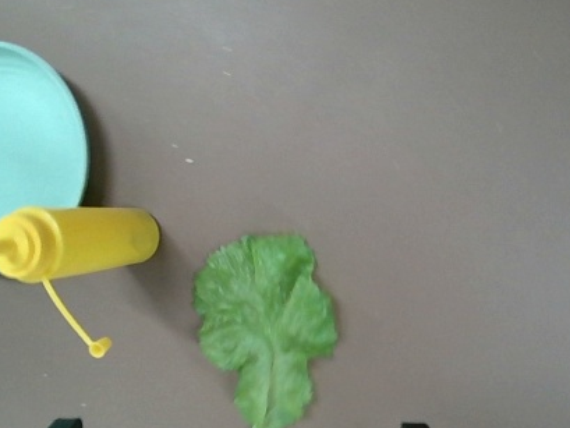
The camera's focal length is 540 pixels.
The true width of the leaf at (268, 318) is 0.104 meters.
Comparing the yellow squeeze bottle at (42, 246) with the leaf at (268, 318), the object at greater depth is the leaf.
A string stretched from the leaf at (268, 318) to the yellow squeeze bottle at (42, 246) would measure 0.181 meters.
